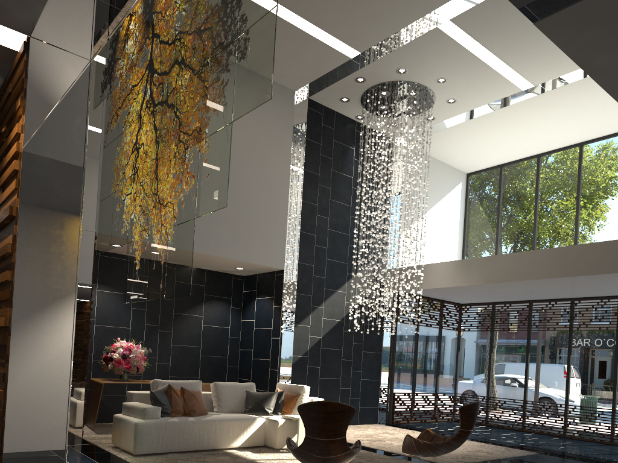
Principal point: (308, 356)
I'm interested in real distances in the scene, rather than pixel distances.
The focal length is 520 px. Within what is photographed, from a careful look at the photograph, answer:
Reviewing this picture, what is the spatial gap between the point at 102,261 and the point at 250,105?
5.88 m

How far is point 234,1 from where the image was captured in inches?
139

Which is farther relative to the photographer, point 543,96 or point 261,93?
point 543,96

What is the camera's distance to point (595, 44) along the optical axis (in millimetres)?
2448

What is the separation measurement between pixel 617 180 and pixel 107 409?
33.4 feet

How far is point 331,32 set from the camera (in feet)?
24.4

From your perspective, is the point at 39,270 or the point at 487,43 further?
the point at 487,43

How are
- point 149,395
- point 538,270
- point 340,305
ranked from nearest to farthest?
point 149,395, point 538,270, point 340,305

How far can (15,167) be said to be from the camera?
2.63m

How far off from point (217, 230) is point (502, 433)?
679 cm

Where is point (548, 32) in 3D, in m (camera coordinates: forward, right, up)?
(2.38, 1.10, 1.48)

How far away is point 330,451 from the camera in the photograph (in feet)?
13.8

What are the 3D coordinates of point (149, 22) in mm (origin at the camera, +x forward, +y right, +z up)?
(4702, -1437, 3019)

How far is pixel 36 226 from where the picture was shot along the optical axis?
270cm

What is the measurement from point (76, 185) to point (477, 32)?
22.1 ft

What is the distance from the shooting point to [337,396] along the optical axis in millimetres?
10017

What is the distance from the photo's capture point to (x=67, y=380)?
282 centimetres

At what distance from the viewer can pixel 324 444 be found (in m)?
4.18

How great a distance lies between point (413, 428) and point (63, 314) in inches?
337

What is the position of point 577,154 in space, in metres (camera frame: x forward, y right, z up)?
(10.51, 5.42, 4.09)

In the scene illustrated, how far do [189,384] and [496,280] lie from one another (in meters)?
5.64

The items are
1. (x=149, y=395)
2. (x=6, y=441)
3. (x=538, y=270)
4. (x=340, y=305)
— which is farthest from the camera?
(x=340, y=305)

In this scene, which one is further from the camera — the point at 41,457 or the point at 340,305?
the point at 340,305
